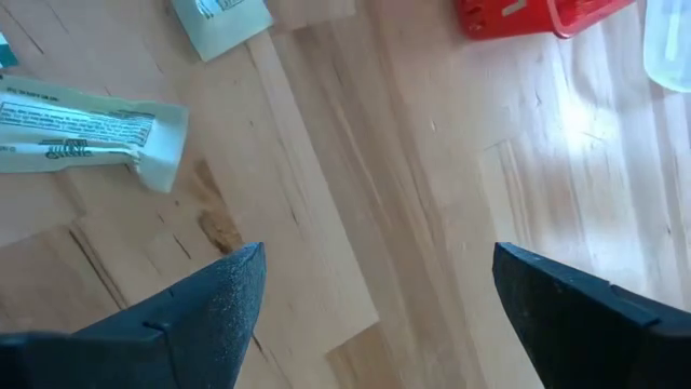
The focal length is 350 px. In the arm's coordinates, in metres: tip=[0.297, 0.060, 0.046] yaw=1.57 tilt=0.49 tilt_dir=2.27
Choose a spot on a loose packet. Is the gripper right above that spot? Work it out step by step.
Loose packet: pixel (87, 132)
Spot straight below the gripper: (324, 229)
Offset right in the picture ≈ -0.089 m
Offset up in the picture ≈ 0.039 m
Picture right, in the arm's axes = (cos(yaw), sin(yaw)) = (cos(1.57), sin(1.57)) = (0.001, 1.000)
Picture up, in the arm's axes = (-sin(yaw), cos(yaw)) = (-1.000, 0.001)
Move = offset right * picture right + offset up * picture up = -0.089 * (0.001, 1.000) + 0.039 * (-1.000, 0.001) = (-0.039, -0.089) m
Goal = tip + move = (0.297, 0.060) + (-0.039, -0.089) = (0.258, -0.029) m
Distance to move = sqrt((-0.039)^2 + (-0.089)^2) = 0.097 m
Lined up (within 0.02 m)? 0.097 >= 0.02, so no
